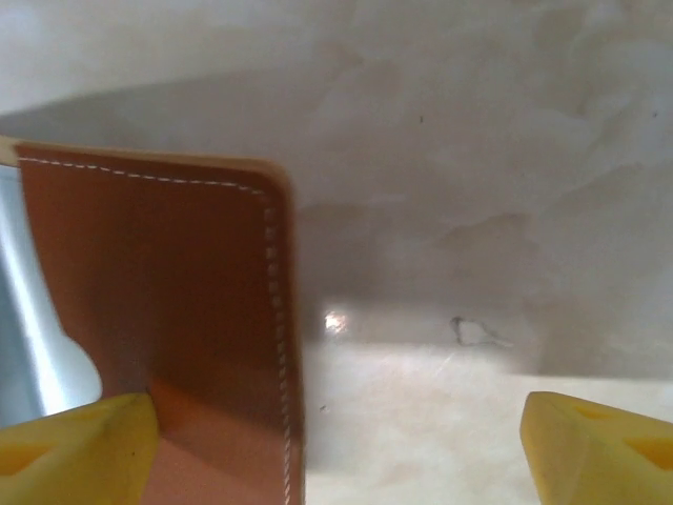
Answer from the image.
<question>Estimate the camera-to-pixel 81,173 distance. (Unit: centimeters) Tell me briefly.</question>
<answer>Looks like 9 centimeters.</answer>
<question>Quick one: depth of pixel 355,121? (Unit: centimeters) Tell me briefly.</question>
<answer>9 centimeters from the camera.</answer>
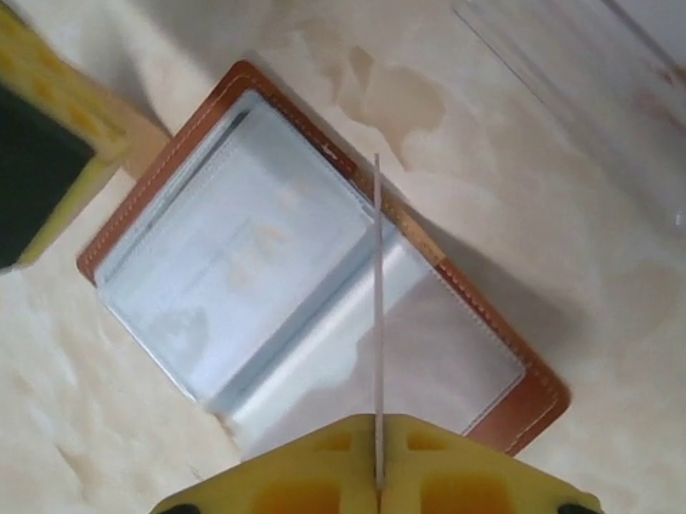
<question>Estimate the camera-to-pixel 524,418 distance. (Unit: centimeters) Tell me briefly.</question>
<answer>Looks like 16 centimeters.</answer>
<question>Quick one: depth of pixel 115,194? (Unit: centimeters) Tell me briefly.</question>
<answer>22 centimeters from the camera.</answer>
